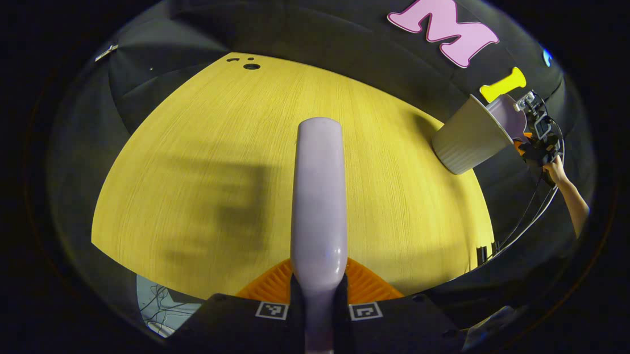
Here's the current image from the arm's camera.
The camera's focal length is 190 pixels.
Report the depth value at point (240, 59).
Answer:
46.0 centimetres
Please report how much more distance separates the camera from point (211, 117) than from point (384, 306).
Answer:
24.4 centimetres
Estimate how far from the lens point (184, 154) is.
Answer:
25.1 centimetres
